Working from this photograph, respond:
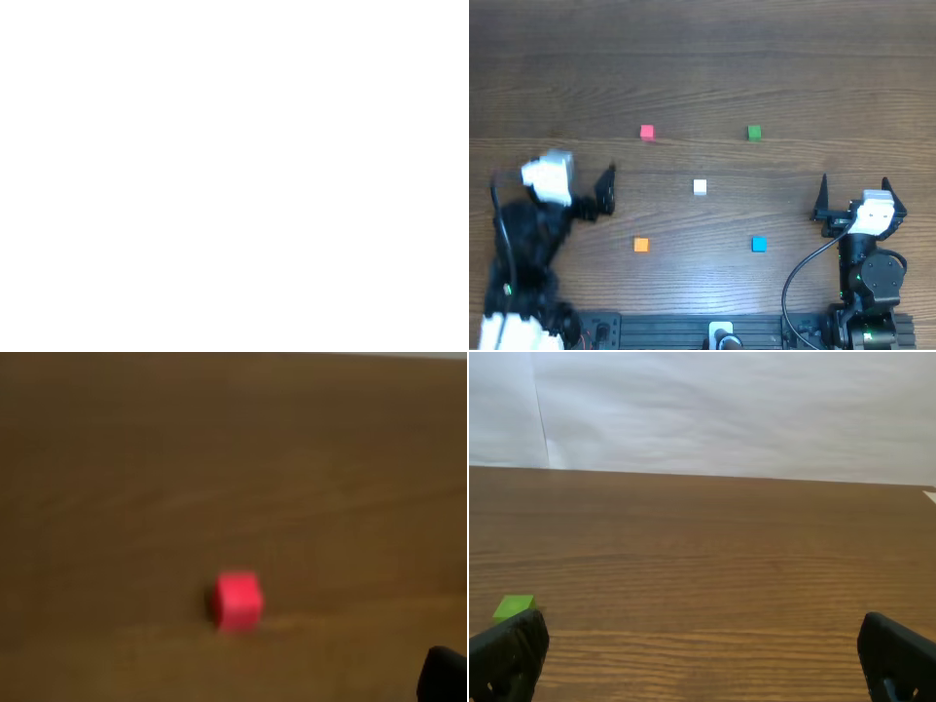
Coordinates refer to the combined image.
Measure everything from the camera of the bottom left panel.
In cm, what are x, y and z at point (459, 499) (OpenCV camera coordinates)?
(22.1, -2.8, 46.6)

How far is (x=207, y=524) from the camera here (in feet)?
1.23

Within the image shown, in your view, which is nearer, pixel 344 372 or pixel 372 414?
pixel 372 414

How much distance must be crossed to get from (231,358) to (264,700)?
429 mm

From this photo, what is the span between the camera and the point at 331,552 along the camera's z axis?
15.02 inches

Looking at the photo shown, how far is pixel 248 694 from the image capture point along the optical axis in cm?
28.6

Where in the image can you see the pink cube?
(237, 601)

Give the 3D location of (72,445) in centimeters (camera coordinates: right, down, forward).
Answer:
(-14.8, -7.5, 40.3)

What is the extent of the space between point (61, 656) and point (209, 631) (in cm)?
9.6

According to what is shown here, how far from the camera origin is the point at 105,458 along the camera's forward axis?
0.40 meters

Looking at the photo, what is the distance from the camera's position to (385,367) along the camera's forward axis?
63.8 centimetres

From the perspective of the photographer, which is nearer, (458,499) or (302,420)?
(458,499)

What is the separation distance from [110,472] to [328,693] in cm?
24.4

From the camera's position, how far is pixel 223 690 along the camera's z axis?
0.28 m

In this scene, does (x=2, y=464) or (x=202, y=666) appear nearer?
(x=202, y=666)

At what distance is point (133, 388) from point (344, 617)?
0.32 metres

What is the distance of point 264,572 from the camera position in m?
0.35

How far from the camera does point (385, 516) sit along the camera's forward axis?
426 mm
